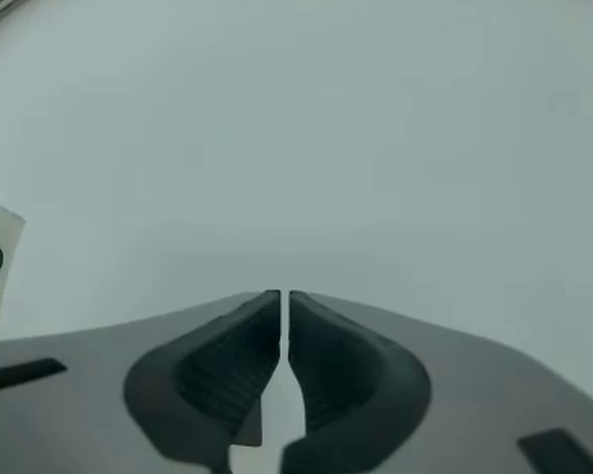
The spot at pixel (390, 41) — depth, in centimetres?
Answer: It's 30.1 cm away.
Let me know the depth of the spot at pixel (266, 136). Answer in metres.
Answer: That's 0.280 m.
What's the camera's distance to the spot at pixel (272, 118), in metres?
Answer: It's 0.284 m away.
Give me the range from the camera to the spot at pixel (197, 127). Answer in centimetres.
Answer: About 28.6 cm from the camera.
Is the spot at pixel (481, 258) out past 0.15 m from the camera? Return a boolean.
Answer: true
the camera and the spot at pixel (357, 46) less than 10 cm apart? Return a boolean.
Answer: false
